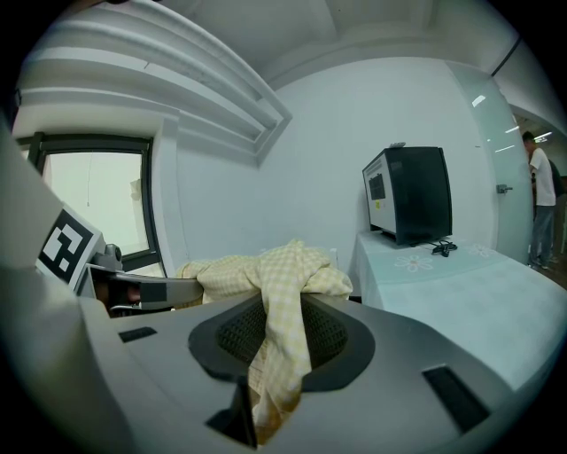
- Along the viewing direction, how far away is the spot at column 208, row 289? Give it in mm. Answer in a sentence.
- Measured from the camera, the spot at column 208, row 289 is 127 mm away.
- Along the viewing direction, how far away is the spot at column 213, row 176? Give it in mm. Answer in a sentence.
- Measured from the camera, the spot at column 213, row 176 is 976 mm away.
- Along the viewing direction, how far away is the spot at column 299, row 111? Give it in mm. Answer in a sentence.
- Measured from the camera, the spot at column 299, row 111 is 1157 mm away.
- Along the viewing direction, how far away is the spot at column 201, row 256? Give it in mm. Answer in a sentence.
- Measured from the camera, the spot at column 201, row 256 is 828 mm away.
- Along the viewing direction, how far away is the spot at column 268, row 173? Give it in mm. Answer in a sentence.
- Measured from the camera, the spot at column 268, row 173 is 1433 mm away.
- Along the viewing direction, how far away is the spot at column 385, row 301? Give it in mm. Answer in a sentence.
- Measured from the camera, the spot at column 385, row 301 is 263 mm away.
